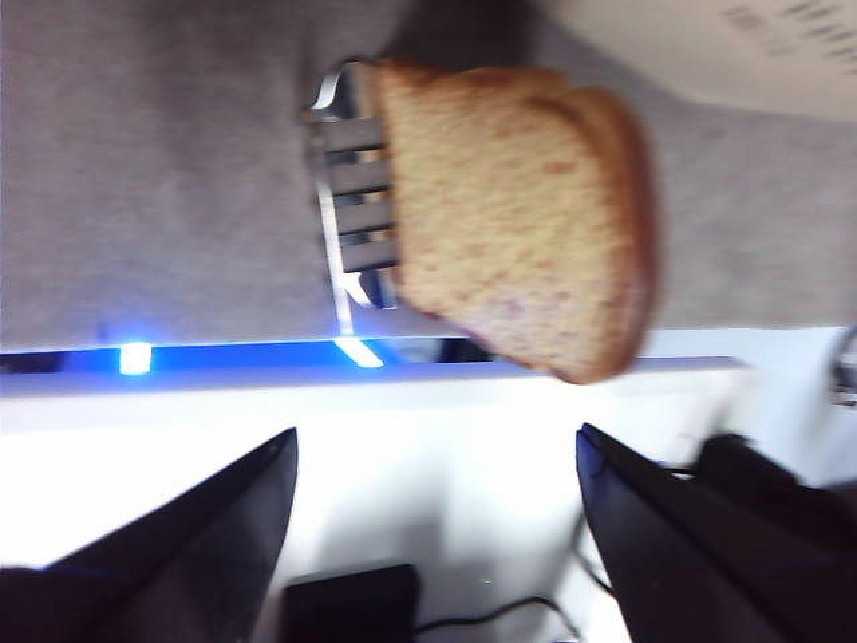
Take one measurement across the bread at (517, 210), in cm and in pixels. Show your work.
Real size ≈ 10.7 cm
Edges: (517, 68), (517, 363)
Apparent size = 363 − 68 = 295 px
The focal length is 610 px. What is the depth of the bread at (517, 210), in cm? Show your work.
Distance = focal length × real size ÷ apparent size = 610 × 10.7 ÷ 295 = 22.1 cm
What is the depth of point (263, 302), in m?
0.282
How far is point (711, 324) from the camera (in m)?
0.435
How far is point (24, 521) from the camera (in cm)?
27.3
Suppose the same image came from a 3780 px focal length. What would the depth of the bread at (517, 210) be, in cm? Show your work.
Distance = focal length × real size ÷ apparent size = 3780 × 10.7 ÷ 295 = 137.1 cm
